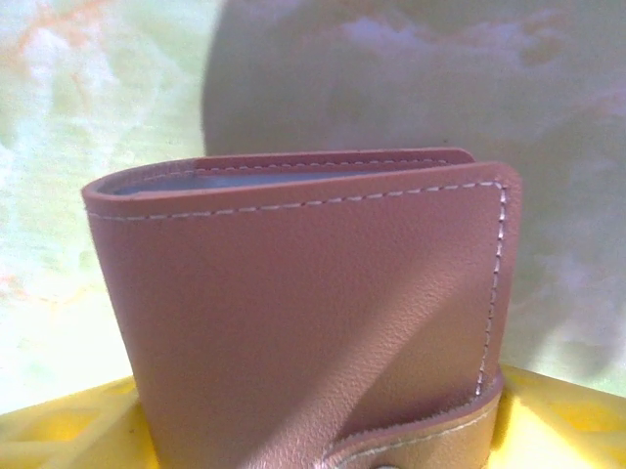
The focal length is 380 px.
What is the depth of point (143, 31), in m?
0.075
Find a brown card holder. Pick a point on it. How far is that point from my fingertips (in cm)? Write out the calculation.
Where the fingertips would meet: at (322, 384), depth ≈ 9.3 cm
Brown card holder: at (309, 302), depth ≈ 5.8 cm
Forward = object depth - fingertip depth = 5.8 - 9.3 = -3.5 cm
Right of the fingertips ≈ -0.3 cm
Down from the fingertips ≈ -2.6 cm
Total distance = sqrt(forward^2 + right^2 + down^2) = sqrt((-3.5)^2 + (-0.3)^2 + (-2.6)^2) = 4.4 cm
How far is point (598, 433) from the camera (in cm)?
6.1
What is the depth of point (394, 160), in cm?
7.9
